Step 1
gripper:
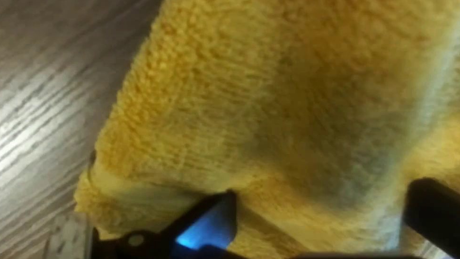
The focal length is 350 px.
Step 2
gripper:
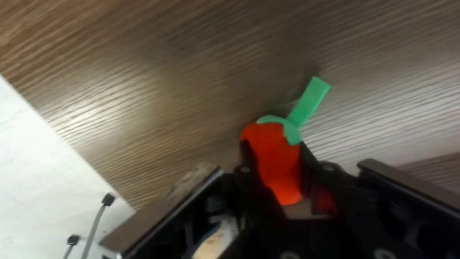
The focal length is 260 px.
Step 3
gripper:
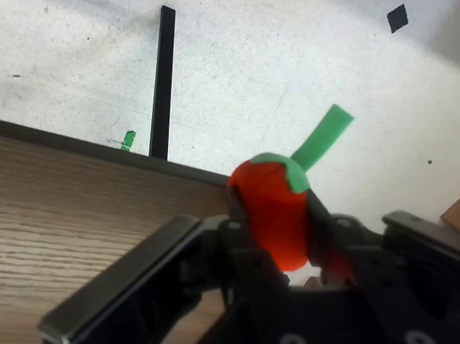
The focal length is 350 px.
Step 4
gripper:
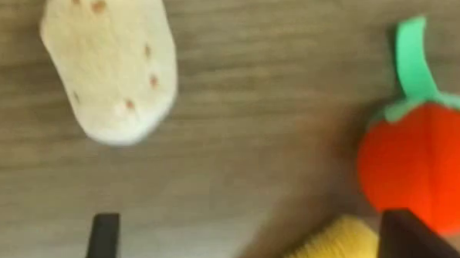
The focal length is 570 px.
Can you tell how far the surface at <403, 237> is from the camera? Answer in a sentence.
Looking through the camera, the surface at <403, 237> is about 0.151 m away.

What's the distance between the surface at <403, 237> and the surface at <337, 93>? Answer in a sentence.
The real-world distance between the surface at <403, 237> and the surface at <337, 93> is approximately 0.086 m.

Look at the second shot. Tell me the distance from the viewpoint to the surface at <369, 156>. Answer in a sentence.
The surface at <369, 156> lies at roughly 0.193 m from the camera.

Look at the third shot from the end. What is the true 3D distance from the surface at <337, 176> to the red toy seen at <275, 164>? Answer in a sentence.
The estimated distance from the red toy seen at <275, 164> to the surface at <337, 176> is 0.036 m.

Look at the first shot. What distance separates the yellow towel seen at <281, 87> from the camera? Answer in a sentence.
The camera is separated from the yellow towel seen at <281, 87> by 0.118 m.

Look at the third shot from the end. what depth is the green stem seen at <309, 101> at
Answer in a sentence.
The camera sees the green stem seen at <309, 101> at a depth of 0.164 m.

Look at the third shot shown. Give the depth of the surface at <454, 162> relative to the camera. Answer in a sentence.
The distance between the lens and the surface at <454, 162> is 1.238 m.

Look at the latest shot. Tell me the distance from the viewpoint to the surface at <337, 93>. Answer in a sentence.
By my estimate, the surface at <337, 93> is 0.227 m from the camera.

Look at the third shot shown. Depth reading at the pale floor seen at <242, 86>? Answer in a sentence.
The distance between the camera and the pale floor seen at <242, 86> comes out to 0.848 m.

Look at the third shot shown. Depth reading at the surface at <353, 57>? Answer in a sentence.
The surface at <353, 57> appears at a camera distance of 0.902 m.

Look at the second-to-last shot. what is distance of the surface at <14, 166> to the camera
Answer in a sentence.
The surface at <14, 166> appears at a camera distance of 0.147 m.

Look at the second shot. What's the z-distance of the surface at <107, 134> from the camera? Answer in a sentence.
The distance from the camera to the surface at <107, 134> is 0.201 m.

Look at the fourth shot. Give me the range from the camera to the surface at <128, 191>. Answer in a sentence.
The z-distance from the camera to the surface at <128, 191> is 0.214 m.

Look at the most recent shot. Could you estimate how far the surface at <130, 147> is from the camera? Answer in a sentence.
The surface at <130, 147> has a depth from the camera of 0.208 m.

